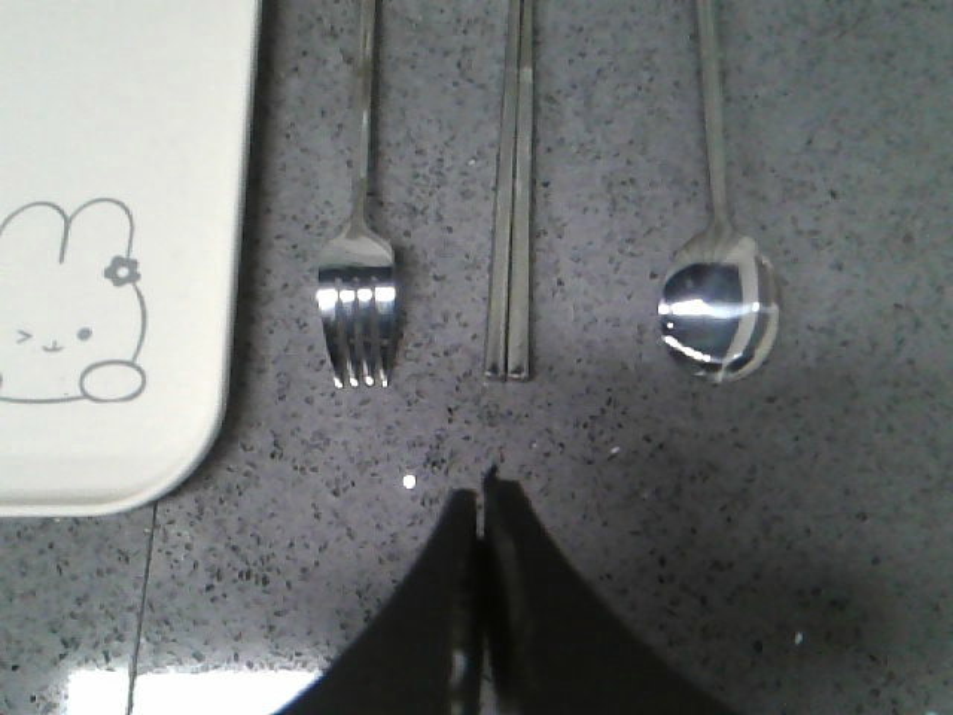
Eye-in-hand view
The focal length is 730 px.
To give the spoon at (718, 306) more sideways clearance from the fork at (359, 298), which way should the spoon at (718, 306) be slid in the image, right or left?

right

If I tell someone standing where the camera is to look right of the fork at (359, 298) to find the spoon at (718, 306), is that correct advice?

yes

